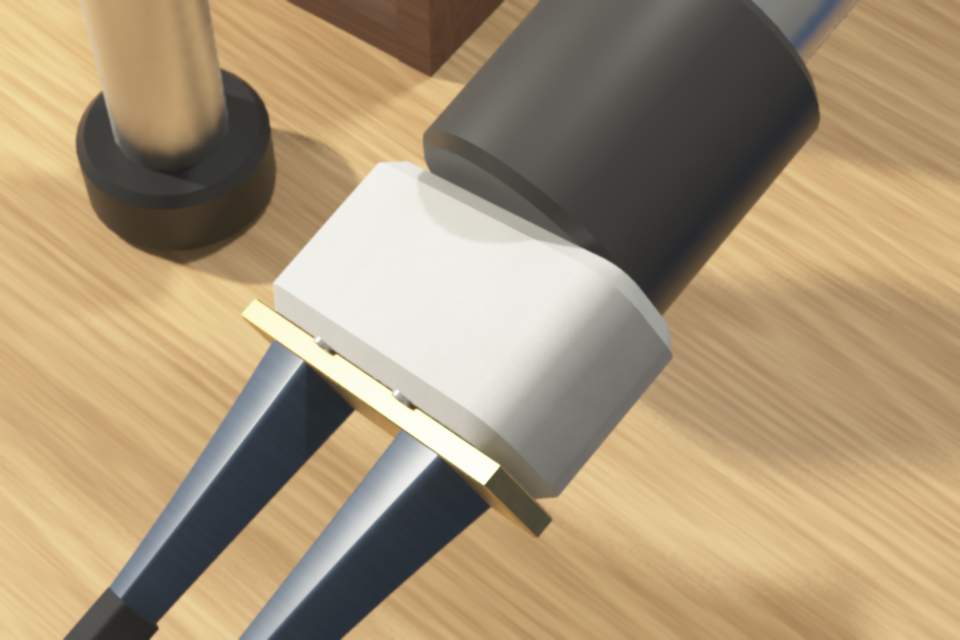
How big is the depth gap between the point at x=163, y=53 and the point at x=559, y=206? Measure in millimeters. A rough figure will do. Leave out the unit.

277

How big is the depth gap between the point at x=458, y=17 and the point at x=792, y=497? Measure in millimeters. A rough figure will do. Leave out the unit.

114

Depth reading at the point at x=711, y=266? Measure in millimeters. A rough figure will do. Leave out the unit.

739

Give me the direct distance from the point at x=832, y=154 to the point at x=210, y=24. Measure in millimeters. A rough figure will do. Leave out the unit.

271

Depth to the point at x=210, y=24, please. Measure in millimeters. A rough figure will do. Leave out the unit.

685

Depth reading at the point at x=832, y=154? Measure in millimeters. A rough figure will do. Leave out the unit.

773

